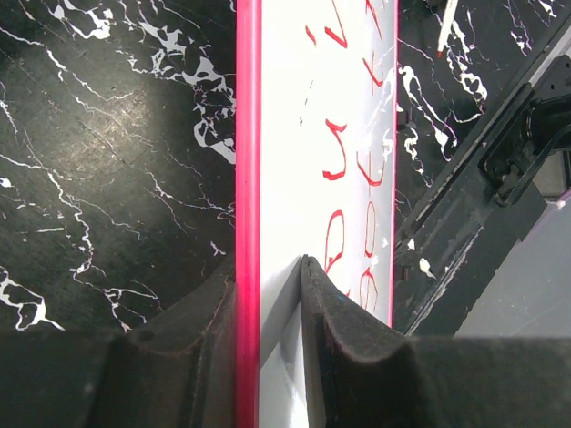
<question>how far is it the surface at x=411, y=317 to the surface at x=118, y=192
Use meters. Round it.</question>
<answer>0.31 meters.</answer>
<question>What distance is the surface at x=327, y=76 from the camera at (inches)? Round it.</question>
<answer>7 inches.</answer>
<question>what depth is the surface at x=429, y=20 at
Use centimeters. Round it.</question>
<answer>42 centimeters.</answer>
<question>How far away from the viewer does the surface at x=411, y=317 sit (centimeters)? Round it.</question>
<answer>42 centimeters.</answer>
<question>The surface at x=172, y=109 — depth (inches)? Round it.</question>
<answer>12 inches.</answer>
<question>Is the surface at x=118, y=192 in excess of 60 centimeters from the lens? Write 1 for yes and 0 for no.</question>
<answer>0</answer>
